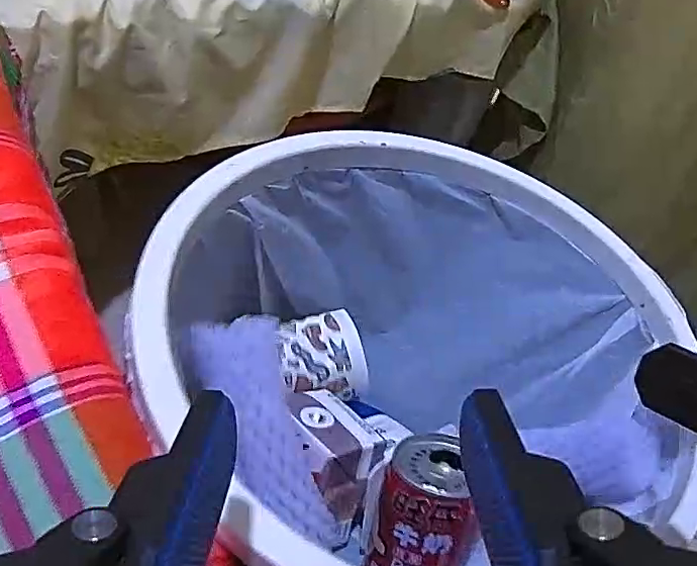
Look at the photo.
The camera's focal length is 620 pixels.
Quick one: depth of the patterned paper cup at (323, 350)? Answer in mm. 319 mm
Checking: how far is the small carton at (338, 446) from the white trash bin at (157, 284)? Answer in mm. 118 mm
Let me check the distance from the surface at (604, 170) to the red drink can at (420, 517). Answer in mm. 850 mm
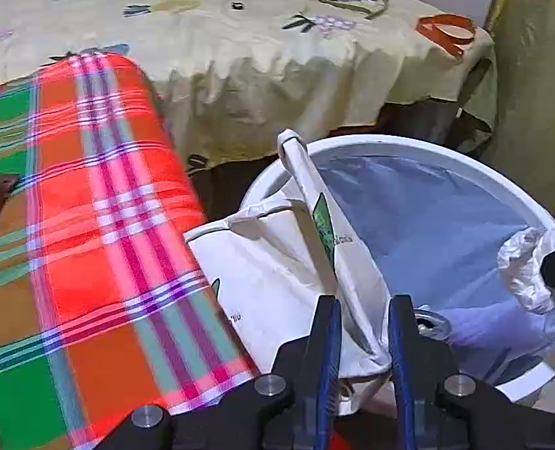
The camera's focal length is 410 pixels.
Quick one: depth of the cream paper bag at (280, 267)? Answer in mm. 139 mm
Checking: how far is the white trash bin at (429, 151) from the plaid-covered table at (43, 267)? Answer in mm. 311 mm
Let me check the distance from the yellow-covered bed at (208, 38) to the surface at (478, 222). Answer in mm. 554 mm
